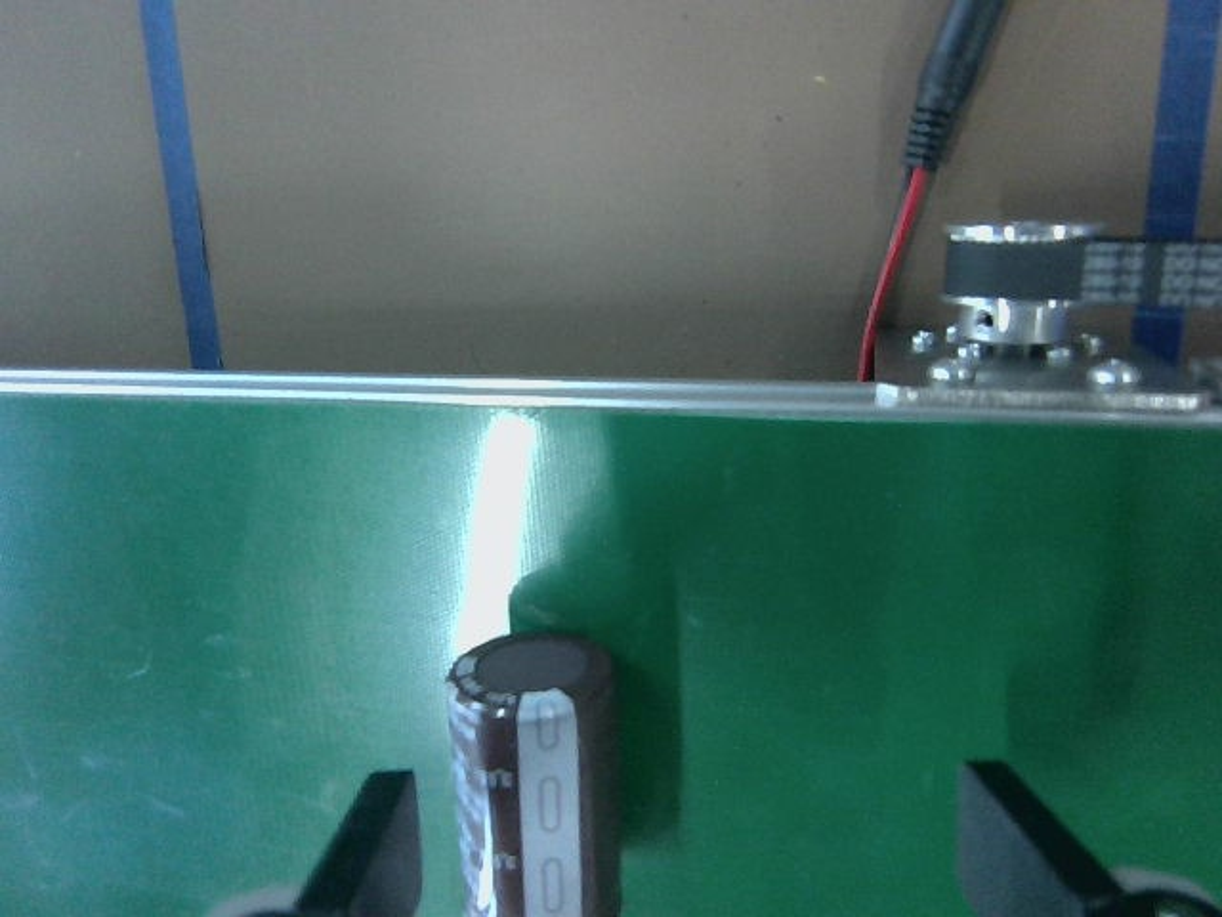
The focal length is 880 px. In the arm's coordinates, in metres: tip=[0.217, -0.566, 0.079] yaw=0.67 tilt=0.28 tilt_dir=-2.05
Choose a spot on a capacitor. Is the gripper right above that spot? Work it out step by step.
Capacitor: at (535, 784)
Where the gripper would land: (688, 765)
Error right in the picture ≈ -0.022 m
Error up in the picture ≈ 0.006 m, ignoring height (the point only appears below the landing spot because of the viewpoint)
Picture right, in the arm's axes = (cos(yaw), sin(yaw)) = (cos(0.67), sin(0.67)) = (0.784, 0.621)
Picture up, in the arm's axes = (-sin(yaw), cos(yaw)) = (-0.621, 0.784)
Move = error right × picture right + error up × picture up = -0.022 × (0.784, 0.621) + 0.006 × (-0.621, 0.784) = (-0.021, -0.009) m
Target = tip + move = (0.217, -0.566) + (-0.021, -0.009) = (0.196, -0.575) m
Distance to move = √((-0.021)² + (-0.009)²) = 0.023 m
Lined up (within 0.02 m)? 0.023 ≥ 0.02, so no
